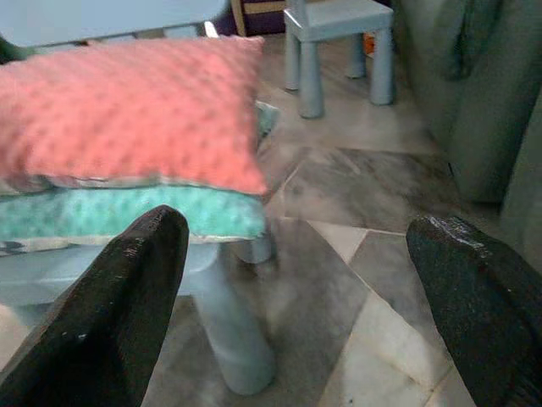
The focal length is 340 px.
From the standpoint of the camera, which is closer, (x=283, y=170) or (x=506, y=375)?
(x=506, y=375)

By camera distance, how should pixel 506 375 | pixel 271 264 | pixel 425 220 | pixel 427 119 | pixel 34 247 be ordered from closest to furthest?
pixel 506 375, pixel 425 220, pixel 34 247, pixel 271 264, pixel 427 119

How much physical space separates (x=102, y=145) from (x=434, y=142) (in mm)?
947

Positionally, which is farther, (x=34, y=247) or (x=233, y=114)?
(x=34, y=247)

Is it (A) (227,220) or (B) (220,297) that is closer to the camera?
(A) (227,220)

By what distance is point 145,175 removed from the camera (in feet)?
1.029

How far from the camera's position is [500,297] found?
0.064 metres

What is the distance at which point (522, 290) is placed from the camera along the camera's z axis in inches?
2.47

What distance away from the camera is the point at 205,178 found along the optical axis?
0.307 m

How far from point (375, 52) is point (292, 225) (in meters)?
0.666

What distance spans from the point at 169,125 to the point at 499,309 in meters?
0.293

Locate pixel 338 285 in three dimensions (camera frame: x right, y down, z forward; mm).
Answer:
(138, 168, 697)

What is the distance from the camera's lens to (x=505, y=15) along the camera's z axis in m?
0.550

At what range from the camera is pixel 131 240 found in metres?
0.075

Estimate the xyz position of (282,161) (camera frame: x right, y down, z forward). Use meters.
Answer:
(0.038, -0.121, 1.041)

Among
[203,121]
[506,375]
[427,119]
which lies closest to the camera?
[506,375]

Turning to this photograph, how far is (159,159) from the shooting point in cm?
30.5

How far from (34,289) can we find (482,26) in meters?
0.781

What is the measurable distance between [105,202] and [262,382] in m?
0.370

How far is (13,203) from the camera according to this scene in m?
0.354

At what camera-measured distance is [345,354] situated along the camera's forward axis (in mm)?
588

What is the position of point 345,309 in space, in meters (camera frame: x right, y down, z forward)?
(0.142, 0.202, 0.653)
